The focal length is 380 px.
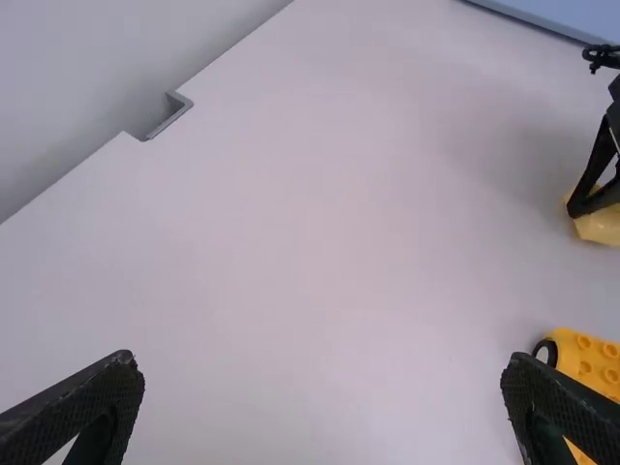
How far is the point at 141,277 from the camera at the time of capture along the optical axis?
28.1cm

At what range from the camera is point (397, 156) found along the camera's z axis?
34.2 cm

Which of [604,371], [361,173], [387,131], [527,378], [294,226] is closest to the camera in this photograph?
[527,378]

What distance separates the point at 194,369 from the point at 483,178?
27.9 centimetres

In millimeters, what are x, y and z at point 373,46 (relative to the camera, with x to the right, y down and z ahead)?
(61, -213, 420)

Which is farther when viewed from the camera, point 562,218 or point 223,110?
point 223,110

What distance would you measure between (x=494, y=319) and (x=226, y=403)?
19.3cm

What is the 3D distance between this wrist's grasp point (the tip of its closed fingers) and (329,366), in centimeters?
16.6

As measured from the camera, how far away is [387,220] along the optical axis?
1.012 ft

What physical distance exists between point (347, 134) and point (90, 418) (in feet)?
1.04

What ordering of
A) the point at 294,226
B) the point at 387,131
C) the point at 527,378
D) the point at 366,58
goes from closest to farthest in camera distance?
the point at 527,378
the point at 294,226
the point at 387,131
the point at 366,58

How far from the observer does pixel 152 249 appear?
0.29 meters

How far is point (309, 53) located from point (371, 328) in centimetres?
30.7

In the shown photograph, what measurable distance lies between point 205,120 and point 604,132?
1.073ft

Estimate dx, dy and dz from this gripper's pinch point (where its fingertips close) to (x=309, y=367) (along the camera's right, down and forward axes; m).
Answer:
(-0.006, 0.053, 0.157)

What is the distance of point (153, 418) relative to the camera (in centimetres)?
23.5

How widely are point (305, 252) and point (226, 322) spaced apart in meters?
0.08

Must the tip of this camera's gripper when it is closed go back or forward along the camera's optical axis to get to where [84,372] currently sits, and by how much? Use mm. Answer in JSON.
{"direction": "back", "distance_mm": 18}

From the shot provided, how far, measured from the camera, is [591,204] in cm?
27.7

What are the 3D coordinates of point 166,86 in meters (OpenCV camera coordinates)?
(-0.162, -0.160, 0.401)

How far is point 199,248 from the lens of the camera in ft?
0.96

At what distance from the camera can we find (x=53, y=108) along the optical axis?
12.56 inches

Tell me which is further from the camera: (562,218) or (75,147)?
(75,147)

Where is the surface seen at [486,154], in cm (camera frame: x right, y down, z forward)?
(15.4, -7.5, 34.5)

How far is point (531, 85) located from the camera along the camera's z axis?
0.39 meters

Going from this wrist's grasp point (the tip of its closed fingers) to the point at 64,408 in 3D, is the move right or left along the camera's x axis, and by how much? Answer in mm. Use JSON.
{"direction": "left", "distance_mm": 46}
